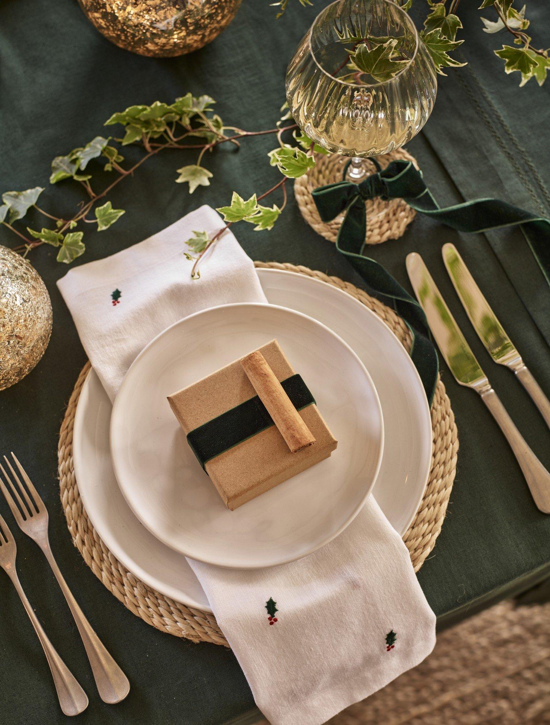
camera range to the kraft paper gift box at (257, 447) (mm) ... 552
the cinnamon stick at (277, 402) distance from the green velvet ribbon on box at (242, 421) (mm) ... 31
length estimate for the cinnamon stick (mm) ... 81
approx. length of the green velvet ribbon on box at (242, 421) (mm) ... 99
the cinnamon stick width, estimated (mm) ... 18
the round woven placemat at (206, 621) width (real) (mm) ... 322
